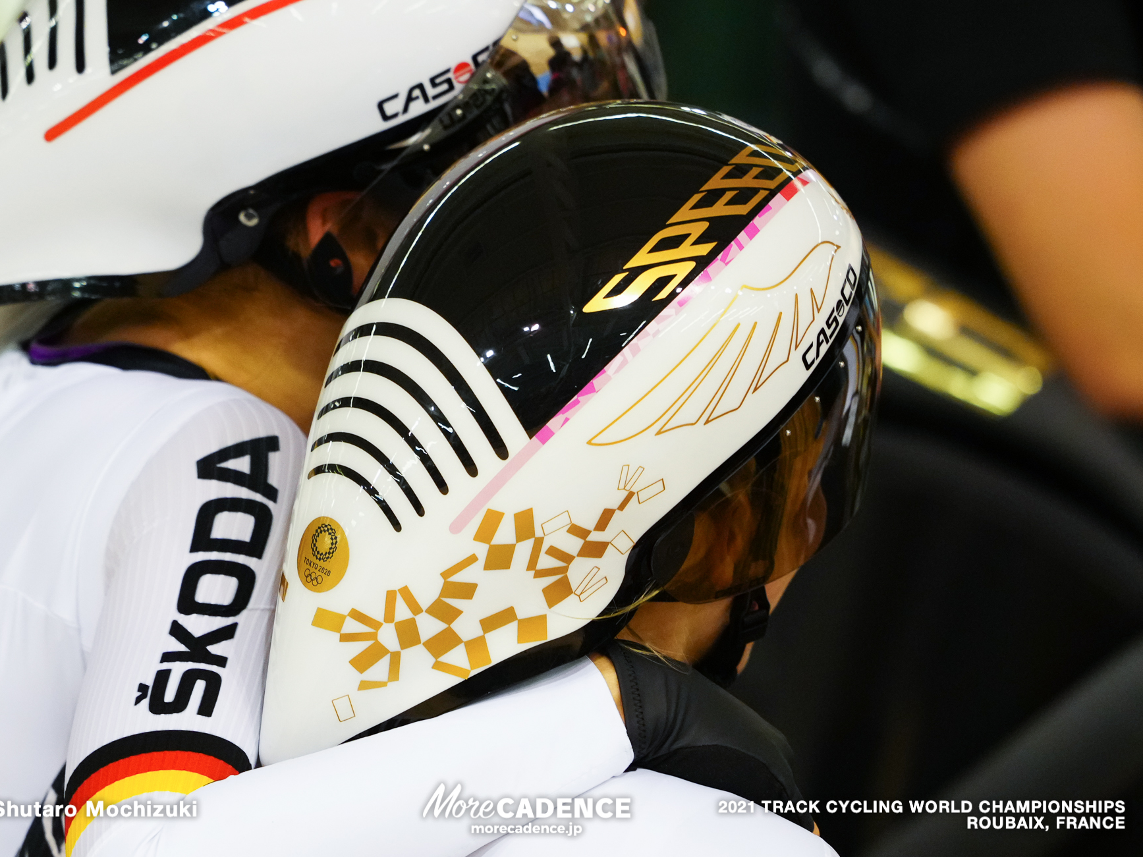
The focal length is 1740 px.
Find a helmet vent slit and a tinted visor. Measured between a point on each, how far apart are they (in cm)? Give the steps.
Helmet vent slit: at (445, 372), depth ≈ 65.8 cm
Tinted visor: at (781, 481), depth ≈ 70.5 cm
Gap across the image ≈ 14.1 cm
Depth gap = 70.5 − 65.8 = 4.7 cm
Distance = √(gap across the image² + depth gap²) = √(14.1² + 4.7²) = 14.9 cm
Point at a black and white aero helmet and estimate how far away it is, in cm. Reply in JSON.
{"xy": [572, 411], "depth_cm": 64.7}
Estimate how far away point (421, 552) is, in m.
0.655
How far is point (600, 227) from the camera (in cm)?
66.7
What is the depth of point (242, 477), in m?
0.727
